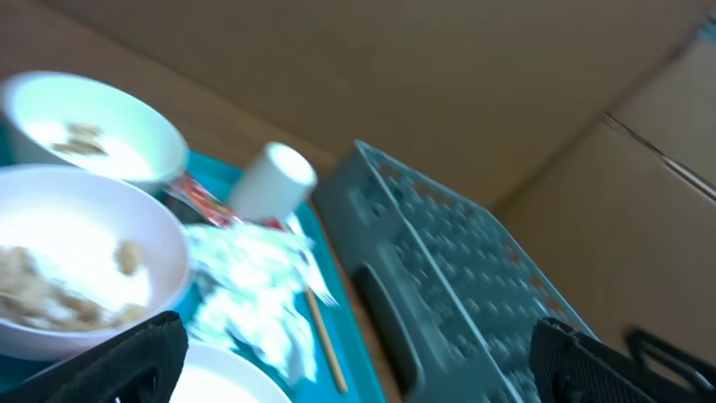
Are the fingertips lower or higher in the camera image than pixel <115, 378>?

higher

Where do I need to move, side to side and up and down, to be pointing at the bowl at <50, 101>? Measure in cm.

left 24.2 and up 1.9

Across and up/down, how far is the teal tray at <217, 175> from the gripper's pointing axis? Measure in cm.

left 15.8 and down 7.9

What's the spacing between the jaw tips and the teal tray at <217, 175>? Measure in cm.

35.5

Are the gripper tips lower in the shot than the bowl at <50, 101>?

yes

